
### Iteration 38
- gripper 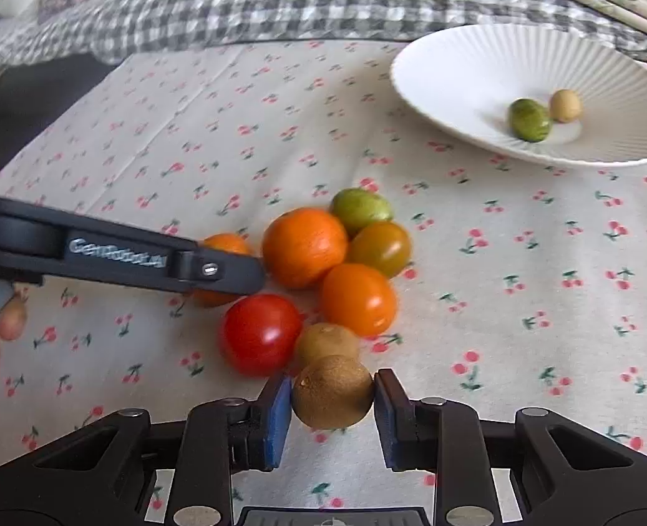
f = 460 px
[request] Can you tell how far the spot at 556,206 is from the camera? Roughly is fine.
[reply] 0.25 meters.
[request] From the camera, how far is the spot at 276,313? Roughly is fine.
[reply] 0.20 meters.
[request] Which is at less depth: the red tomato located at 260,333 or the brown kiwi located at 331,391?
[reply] The brown kiwi.
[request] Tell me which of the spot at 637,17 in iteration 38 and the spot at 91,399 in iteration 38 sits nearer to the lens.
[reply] The spot at 91,399 in iteration 38.
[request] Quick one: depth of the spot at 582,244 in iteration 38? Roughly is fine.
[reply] 0.23 meters.

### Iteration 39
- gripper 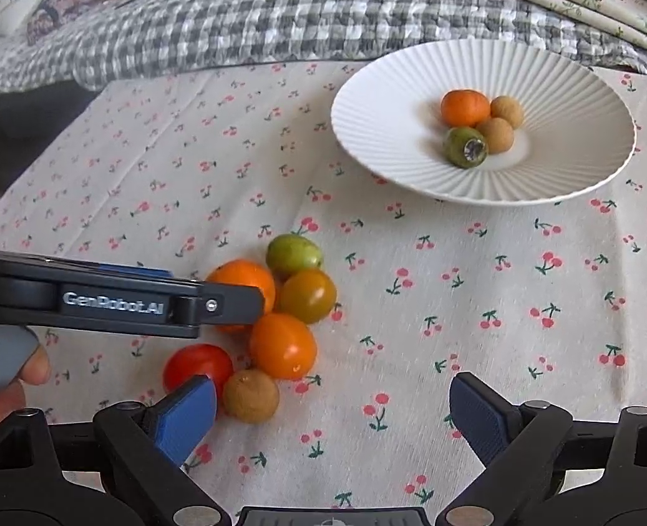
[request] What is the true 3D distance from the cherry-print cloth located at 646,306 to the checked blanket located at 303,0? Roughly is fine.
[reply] 0.46 meters.
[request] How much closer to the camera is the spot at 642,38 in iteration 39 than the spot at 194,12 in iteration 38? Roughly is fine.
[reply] 0.17 meters.
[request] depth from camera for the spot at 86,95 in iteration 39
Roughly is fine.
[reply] 0.61 meters.

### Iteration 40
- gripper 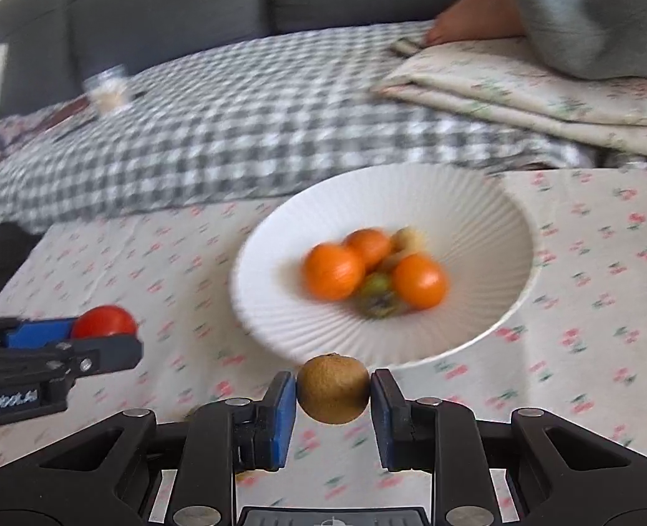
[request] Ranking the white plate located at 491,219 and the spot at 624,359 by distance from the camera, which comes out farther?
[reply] The white plate located at 491,219.

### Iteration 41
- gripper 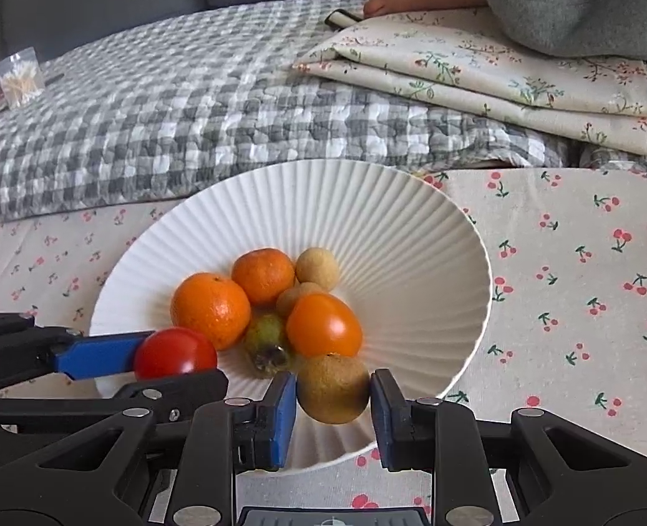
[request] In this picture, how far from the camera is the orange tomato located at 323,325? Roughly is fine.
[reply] 0.22 meters.
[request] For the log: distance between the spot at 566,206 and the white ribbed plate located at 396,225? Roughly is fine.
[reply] 0.12 meters.

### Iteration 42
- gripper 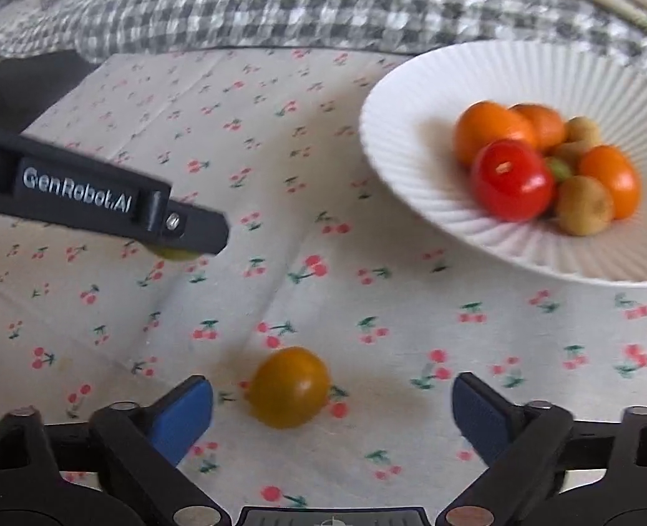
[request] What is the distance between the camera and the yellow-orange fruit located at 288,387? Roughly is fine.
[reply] 0.17 meters.
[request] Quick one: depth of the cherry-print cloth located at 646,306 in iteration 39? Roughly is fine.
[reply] 0.22 meters.
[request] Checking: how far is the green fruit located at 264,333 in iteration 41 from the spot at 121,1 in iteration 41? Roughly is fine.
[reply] 0.89 meters.
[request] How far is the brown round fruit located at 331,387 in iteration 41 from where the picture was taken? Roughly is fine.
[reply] 0.13 meters.
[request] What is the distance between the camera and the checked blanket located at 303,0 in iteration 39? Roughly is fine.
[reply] 0.47 meters.
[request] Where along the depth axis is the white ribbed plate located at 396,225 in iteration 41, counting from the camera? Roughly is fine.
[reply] 0.27 meters.
